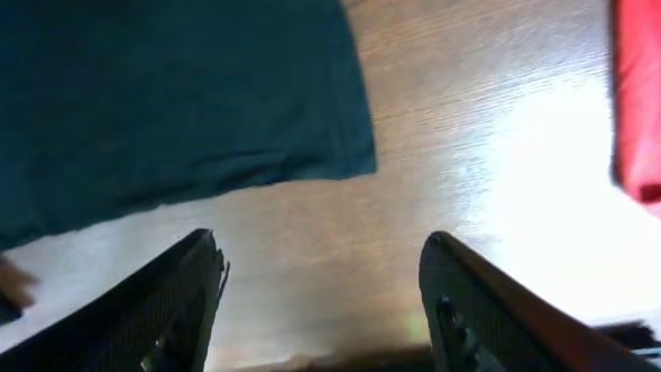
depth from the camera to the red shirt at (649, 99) 234 millimeters.
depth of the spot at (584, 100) 241 millimeters.
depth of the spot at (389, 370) 361 millimeters.
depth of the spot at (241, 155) 275 millimeters.
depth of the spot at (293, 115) 259 millimeters.
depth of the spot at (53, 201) 307 millimeters.
